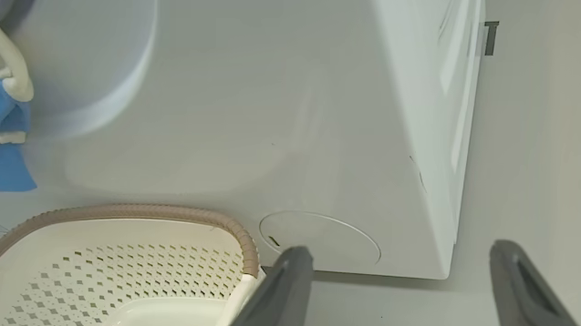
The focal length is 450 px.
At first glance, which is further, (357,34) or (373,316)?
(373,316)

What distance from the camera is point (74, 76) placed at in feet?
1.138

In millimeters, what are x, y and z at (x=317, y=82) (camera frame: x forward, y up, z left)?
(246, 43, -15)

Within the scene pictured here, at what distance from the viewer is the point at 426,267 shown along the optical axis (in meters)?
0.379

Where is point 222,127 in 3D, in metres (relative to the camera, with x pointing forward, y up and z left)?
(0.307, 0.022, 0.041)

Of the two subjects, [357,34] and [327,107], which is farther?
[327,107]

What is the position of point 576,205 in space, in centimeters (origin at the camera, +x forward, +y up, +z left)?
(41.2, -4.2, -29.5)

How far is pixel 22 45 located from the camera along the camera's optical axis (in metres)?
0.340

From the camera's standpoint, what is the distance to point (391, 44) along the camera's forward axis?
0.215m

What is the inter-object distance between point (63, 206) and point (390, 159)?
0.357 m

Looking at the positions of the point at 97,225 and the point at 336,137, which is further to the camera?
the point at 97,225

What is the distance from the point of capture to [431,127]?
0.975 ft

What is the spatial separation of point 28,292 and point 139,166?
0.219 m

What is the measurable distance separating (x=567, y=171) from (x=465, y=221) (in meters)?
0.130

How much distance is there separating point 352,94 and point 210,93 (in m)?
0.087

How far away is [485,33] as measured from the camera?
0.625 meters

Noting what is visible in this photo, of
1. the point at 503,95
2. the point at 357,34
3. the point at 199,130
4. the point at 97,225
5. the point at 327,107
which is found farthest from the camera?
the point at 503,95

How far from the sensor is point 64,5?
29.7 cm

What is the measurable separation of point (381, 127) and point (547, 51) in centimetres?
44.3

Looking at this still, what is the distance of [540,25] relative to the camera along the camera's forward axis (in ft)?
1.958

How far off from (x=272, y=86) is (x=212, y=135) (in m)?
0.074

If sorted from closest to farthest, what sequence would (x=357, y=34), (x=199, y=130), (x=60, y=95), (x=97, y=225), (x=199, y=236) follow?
(x=357, y=34) < (x=199, y=130) < (x=60, y=95) < (x=199, y=236) < (x=97, y=225)

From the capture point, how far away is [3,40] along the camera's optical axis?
12.59 inches
